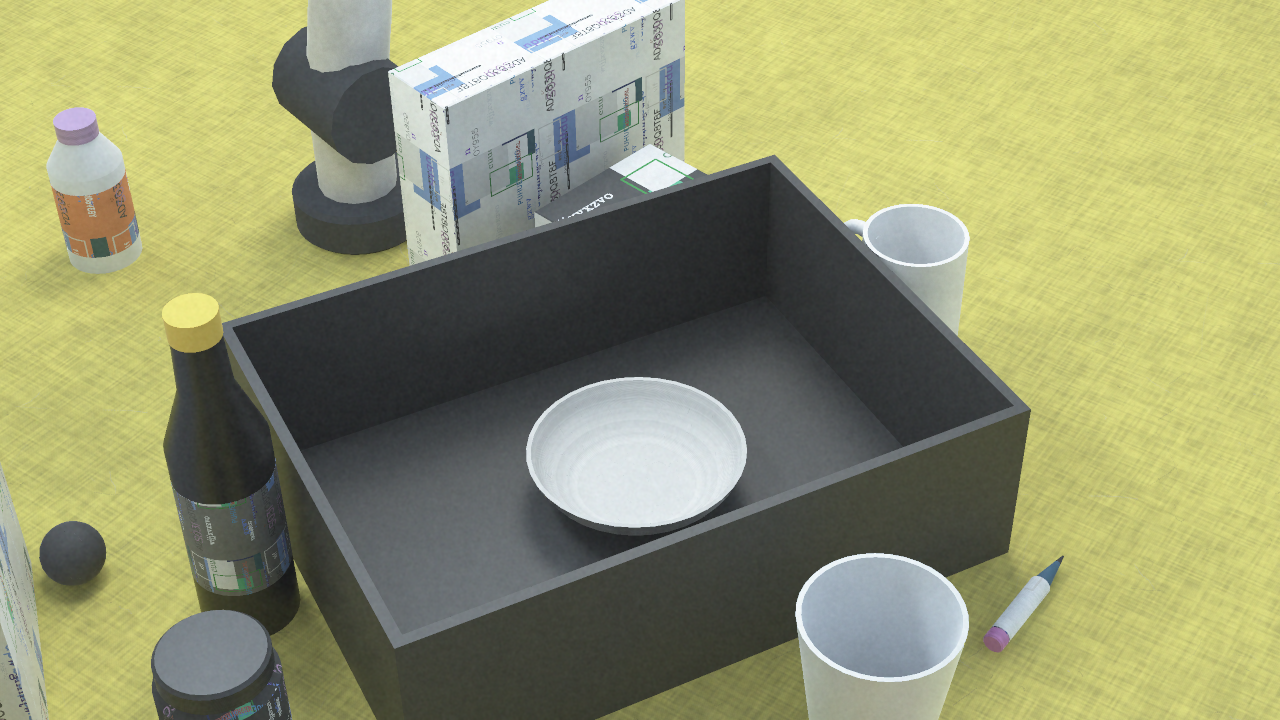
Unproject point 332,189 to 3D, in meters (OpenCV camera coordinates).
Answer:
(-0.230, -0.127, 1.446)

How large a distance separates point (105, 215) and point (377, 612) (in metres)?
0.525

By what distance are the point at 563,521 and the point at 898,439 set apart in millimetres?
232

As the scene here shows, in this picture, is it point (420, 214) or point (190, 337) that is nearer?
point (190, 337)

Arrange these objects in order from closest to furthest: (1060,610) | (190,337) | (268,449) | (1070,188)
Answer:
(190,337), (268,449), (1060,610), (1070,188)

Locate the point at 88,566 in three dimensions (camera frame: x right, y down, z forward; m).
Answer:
(-0.336, 0.126, 1.181)

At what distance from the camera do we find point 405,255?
1457mm

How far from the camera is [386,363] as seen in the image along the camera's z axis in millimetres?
1279

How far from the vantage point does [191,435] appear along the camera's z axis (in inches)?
42.06

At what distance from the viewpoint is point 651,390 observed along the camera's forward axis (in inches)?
50.72

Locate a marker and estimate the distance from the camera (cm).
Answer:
(1021, 608), 116.0 cm

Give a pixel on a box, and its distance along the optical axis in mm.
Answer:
[532,114], 1355 mm

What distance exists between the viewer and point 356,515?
1.241 meters

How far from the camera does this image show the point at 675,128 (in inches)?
57.84

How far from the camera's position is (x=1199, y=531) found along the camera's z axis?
1226 mm

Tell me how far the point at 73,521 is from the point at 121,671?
4.14 inches

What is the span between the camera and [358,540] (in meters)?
1.224

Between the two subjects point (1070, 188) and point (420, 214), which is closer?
point (420, 214)

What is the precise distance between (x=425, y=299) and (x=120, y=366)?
25.0 centimetres
